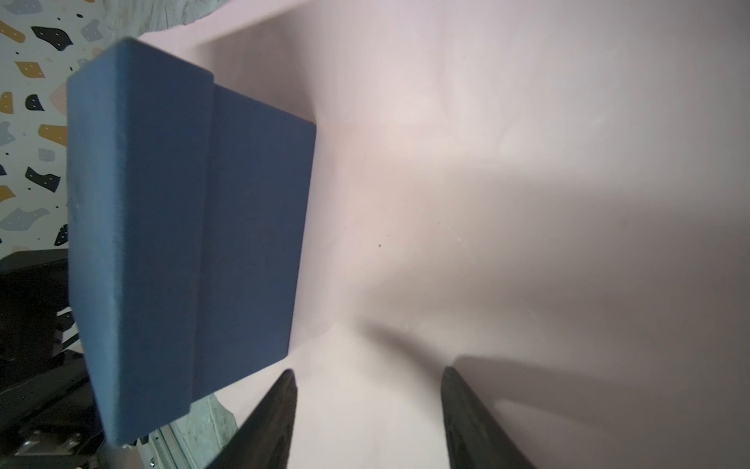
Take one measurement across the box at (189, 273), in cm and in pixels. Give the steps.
True span ≈ 12.8 cm
Edge pixels: (188, 411), (192, 63)
Span in the image = √((192 - 188)² + (411 - 63)²) = 348 px
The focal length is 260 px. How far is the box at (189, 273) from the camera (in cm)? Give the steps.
Distance = focal length · true span / span in the image = 260 · 12.8 / 348 = 9.6 cm
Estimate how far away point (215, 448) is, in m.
0.23
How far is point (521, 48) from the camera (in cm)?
7.7
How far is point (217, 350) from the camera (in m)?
0.12
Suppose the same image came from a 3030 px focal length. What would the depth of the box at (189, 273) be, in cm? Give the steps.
Distance = focal length · true span / span in the image = 3030 · 12.8 / 348 = 111.4 cm
